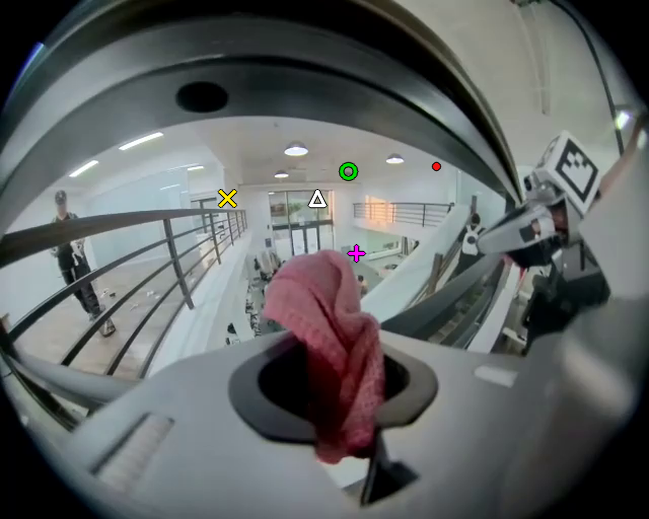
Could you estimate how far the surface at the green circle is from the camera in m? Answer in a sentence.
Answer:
Its depth is about 6.48 meters.
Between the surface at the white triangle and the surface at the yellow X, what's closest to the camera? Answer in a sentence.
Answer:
The surface at the yellow X is nearer.
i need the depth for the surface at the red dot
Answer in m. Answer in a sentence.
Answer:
Its depth is about 4.14 meters.
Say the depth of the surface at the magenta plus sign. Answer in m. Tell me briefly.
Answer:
9.74 meters.
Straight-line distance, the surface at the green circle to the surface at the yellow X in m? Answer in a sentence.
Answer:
It comes to 5.17 meters.
